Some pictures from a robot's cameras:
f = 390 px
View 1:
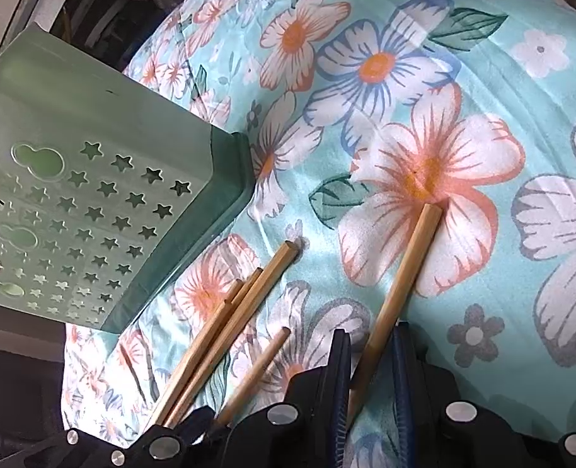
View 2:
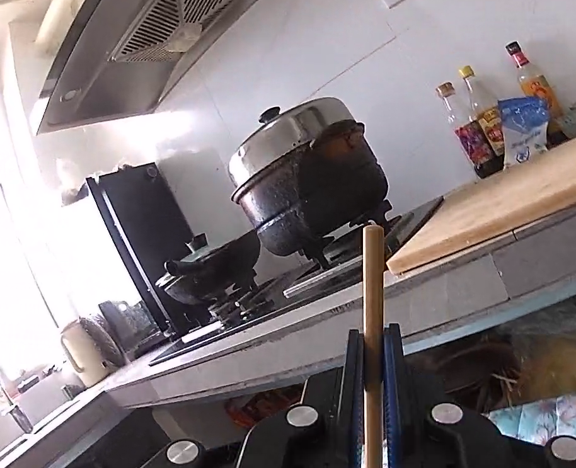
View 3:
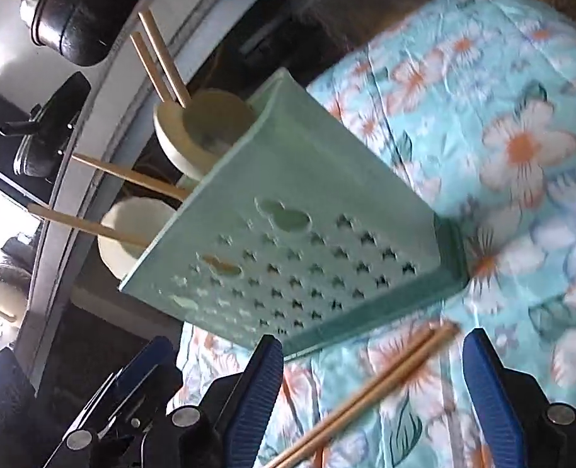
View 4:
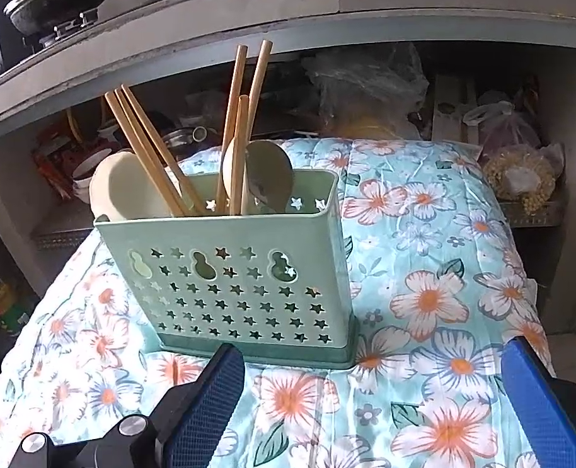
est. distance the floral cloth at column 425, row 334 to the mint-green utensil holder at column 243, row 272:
6.0 inches
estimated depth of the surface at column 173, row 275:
11.2 inches
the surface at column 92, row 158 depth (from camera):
38.0 inches
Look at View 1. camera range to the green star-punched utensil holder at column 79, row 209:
7.2 inches
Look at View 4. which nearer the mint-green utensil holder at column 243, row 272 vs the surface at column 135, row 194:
The mint-green utensil holder at column 243, row 272
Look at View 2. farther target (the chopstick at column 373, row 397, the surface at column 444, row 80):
The surface at column 444, row 80
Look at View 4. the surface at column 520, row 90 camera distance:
29.6 inches
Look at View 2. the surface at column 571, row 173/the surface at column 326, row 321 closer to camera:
The surface at column 571, row 173
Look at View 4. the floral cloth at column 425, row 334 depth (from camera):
11.4 inches
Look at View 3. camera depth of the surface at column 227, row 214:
7.3 inches
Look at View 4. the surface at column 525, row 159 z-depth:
23.1 inches
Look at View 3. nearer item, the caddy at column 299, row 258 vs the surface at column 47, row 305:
The caddy at column 299, row 258
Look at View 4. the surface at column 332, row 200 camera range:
9.3 inches
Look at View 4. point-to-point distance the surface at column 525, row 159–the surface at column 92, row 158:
41.0 inches
